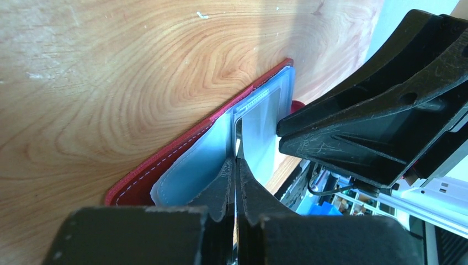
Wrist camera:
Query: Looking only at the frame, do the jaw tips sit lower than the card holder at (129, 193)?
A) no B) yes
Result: A) no
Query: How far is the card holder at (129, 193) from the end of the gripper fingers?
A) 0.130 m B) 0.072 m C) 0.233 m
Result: B) 0.072 m
